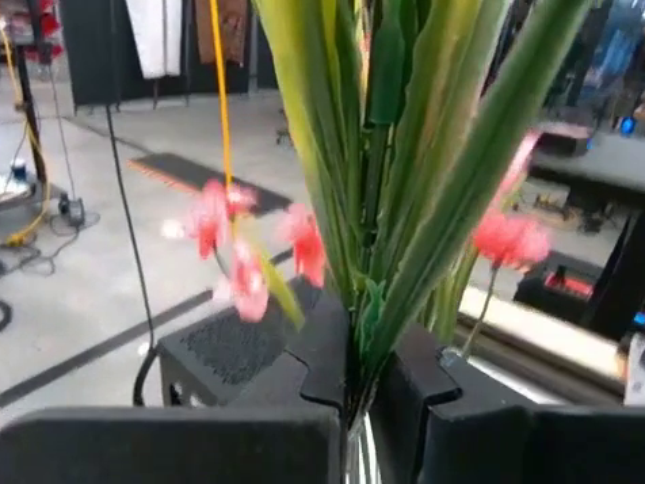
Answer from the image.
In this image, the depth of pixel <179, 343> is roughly 94 cm.
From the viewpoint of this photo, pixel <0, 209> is 241 cm away.
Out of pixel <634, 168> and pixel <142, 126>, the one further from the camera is pixel <142, 126>.
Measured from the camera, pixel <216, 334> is 98 cm away.
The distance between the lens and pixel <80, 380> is 155 cm.
